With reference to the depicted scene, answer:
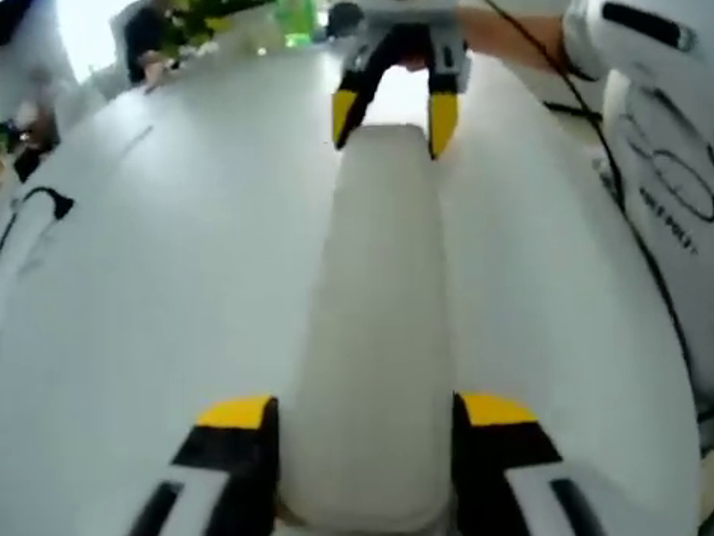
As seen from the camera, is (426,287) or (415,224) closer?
(426,287)

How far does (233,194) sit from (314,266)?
0.108 metres

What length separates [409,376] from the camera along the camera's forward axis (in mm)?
99

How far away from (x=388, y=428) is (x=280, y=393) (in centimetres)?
6.1

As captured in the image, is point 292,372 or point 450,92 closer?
point 292,372

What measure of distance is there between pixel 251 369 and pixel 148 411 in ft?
0.211

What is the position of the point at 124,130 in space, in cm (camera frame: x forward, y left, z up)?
(43.2, 44.0, 25.2)

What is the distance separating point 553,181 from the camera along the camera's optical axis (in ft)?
0.673

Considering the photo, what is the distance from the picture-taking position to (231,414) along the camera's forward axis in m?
0.092

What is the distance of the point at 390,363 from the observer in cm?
10.3

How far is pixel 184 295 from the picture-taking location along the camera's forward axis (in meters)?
0.170

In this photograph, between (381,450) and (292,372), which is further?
(292,372)

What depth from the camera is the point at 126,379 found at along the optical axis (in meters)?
0.135

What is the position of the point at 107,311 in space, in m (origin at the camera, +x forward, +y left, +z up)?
(0.167, 0.172, -0.031)

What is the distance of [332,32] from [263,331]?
2.390ft

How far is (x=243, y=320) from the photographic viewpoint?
0.511 ft

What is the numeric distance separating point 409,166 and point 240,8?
81.8 centimetres

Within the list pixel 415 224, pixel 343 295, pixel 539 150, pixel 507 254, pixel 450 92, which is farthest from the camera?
pixel 539 150

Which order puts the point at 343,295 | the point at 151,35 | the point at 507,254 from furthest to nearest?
the point at 151,35
the point at 507,254
the point at 343,295

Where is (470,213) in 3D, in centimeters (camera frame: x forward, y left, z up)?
(18.9, -7.2, 3.4)

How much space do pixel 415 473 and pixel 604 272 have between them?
161 mm

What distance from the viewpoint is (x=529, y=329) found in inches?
5.33

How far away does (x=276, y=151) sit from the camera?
26.5 centimetres
